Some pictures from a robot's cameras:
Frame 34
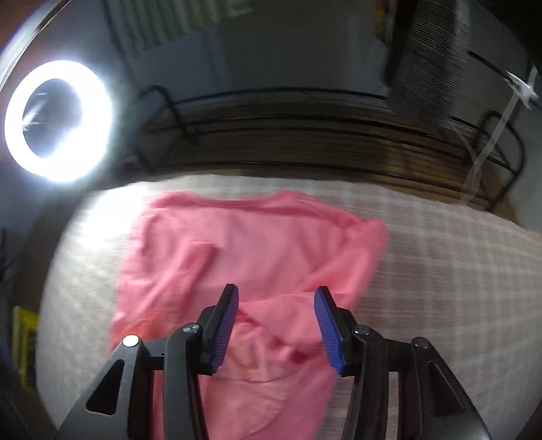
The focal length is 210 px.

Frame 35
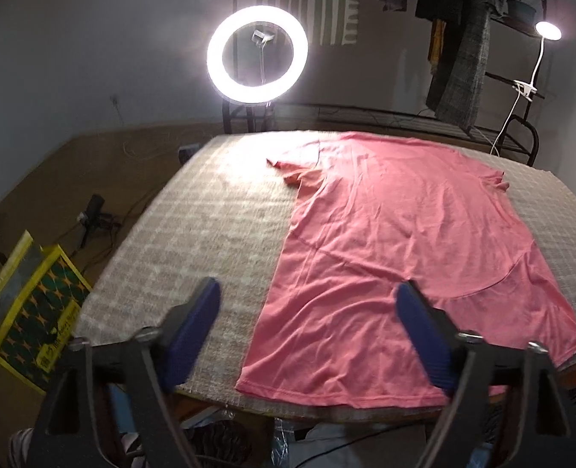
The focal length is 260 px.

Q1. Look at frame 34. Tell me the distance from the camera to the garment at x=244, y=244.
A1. Approximately 22.4 cm.

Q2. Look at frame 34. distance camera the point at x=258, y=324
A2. Approximately 17.2 cm.

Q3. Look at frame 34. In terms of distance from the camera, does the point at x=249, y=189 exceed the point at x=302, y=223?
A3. Yep.

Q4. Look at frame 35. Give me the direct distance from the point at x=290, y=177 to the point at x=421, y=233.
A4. Approximately 26.4 cm.

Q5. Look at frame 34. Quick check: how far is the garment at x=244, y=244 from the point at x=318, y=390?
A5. Approximately 16.4 cm.

